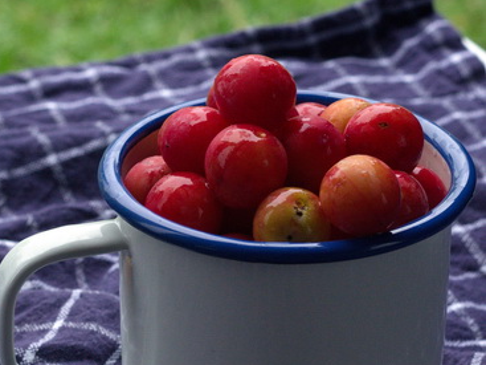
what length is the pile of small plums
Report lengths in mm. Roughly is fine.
72 mm
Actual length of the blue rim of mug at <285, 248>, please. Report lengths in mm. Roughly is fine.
85 mm
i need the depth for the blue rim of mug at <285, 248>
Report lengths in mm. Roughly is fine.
447 mm
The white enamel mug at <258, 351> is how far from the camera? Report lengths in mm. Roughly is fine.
464 mm
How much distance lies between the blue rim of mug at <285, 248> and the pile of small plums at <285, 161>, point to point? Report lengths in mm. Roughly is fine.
28 mm
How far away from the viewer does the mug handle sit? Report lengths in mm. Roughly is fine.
483 mm
